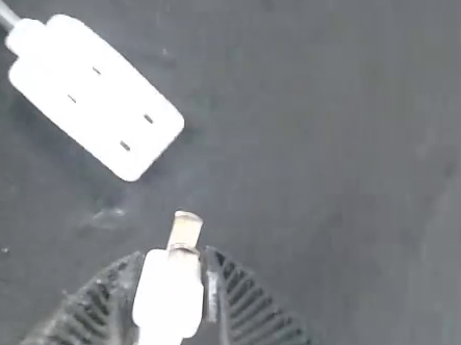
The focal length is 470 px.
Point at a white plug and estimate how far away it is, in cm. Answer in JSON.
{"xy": [171, 291], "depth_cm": 11.4}
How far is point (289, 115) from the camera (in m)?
0.192
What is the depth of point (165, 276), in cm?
11.5
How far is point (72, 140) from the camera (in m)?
0.168
